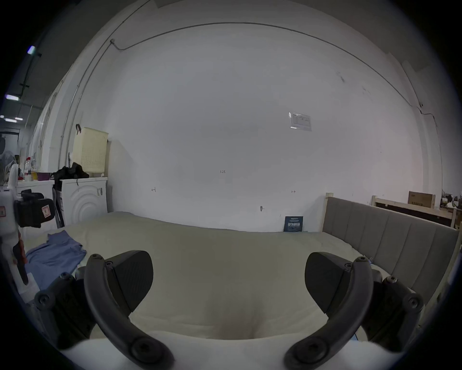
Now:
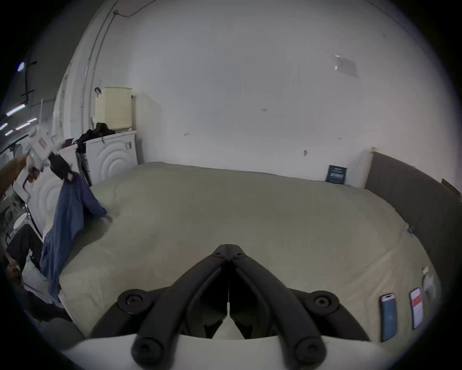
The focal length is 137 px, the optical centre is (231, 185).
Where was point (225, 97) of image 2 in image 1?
[189, 158]
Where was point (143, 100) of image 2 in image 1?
[116, 147]
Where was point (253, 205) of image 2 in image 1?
[209, 263]
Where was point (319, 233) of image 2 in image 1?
[267, 284]
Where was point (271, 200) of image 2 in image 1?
[226, 258]
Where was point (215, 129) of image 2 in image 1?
[179, 188]
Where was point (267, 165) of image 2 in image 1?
[226, 221]
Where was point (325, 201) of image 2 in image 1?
[278, 254]
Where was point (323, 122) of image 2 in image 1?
[277, 179]
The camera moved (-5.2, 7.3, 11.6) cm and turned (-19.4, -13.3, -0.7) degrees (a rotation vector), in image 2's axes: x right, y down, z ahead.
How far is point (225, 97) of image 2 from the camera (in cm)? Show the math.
Match in image 1: (189, 158)
Lens distortion: too large to triangulate
Depth ≈ 91.2 cm
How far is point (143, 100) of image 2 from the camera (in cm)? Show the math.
Match in image 1: (116, 147)
Lens distortion: too large to triangulate
Depth ≈ 108.2 cm
